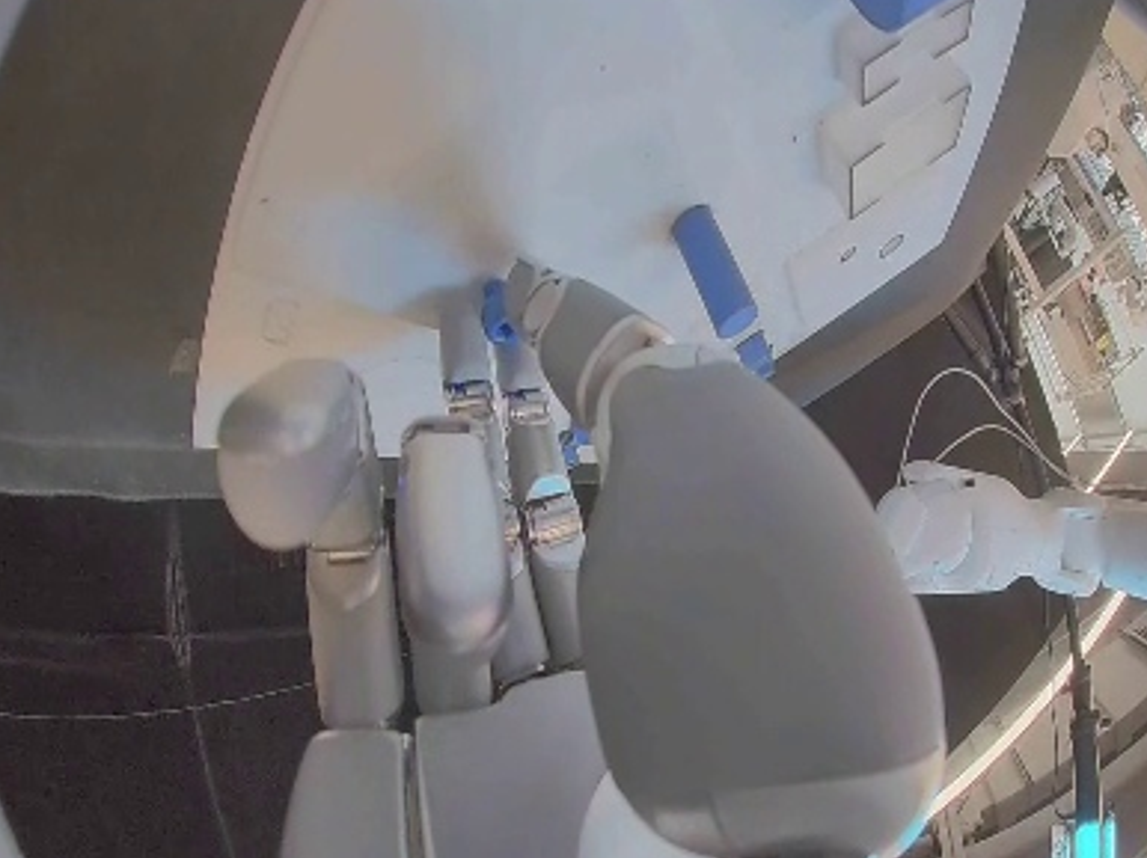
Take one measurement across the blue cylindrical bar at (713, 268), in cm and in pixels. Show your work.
True size ≈ 4.4 cm
Opposite edges: (687, 212), (742, 331)
Size in the image = √((742 − 687)² + (331 − 212)²) = 131 px
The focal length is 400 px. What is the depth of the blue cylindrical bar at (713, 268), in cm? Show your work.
Distance = focal length × true size ÷ size in the image = 400 × 4.4 ÷ 131 = 13.4 cm
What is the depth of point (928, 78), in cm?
10.9
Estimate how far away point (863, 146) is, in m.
0.129
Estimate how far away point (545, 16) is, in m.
0.077
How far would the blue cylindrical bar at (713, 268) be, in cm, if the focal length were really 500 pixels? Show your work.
Distance = focal length × true size ÷ size in the image = 500 × 4.4 ÷ 131 = 16.8 cm
